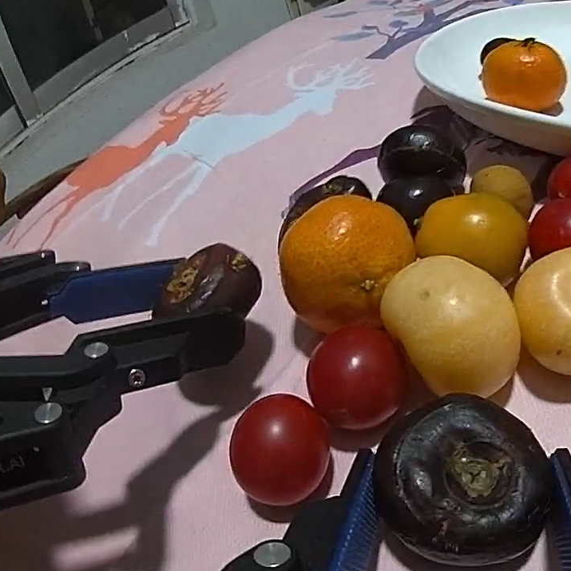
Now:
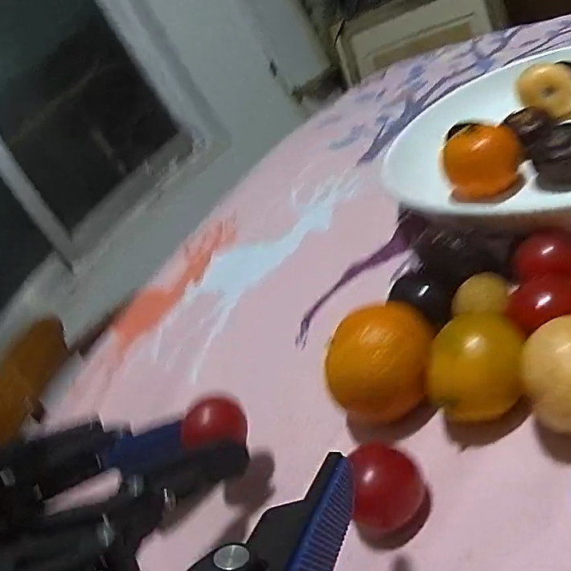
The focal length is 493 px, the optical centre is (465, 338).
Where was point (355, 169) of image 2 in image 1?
[364, 63]
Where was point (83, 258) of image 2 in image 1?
[39, 116]
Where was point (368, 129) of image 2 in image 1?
[380, 30]
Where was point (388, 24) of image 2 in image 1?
out of view
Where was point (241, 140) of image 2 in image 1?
[226, 26]
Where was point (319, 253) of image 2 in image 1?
[316, 133]
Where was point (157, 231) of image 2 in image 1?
[120, 102]
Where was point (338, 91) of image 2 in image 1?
out of view
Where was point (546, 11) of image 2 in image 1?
out of view
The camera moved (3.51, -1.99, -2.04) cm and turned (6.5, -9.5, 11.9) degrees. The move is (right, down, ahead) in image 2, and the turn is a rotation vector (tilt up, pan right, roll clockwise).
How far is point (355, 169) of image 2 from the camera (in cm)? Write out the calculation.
In image 1: (364, 63)
Lens distortion: too large to triangulate
Depth by eye ≈ 41.7 cm
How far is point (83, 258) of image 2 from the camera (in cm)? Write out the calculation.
In image 1: (39, 116)
Lens distortion: too large to triangulate
Depth by eye ≈ 105.6 cm
